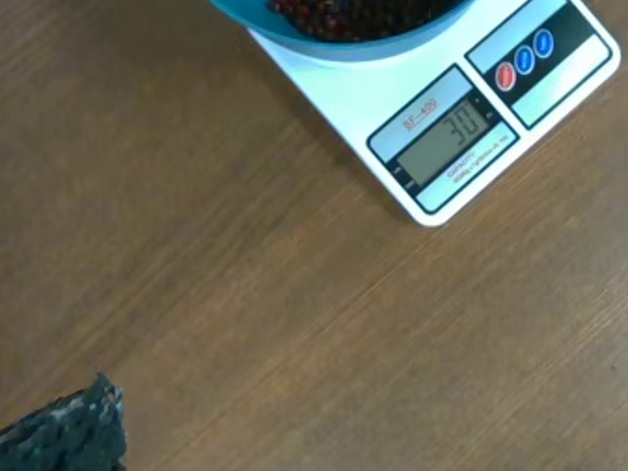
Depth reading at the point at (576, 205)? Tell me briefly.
Roughly 12.9 inches.
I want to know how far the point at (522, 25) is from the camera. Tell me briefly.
Around 12.6 inches.
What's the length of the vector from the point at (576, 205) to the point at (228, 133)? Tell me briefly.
Just about 8.2 inches.
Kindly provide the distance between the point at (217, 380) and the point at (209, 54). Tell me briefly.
Straight line: 7.5 inches.
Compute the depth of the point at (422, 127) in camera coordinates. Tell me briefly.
About 12.9 inches.
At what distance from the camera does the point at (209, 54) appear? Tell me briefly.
Estimated at 14.7 inches.
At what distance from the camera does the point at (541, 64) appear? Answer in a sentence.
The camera is 12.6 inches from the point at (541, 64).
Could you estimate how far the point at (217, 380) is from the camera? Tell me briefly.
Roughly 14.0 inches from the viewpoint.
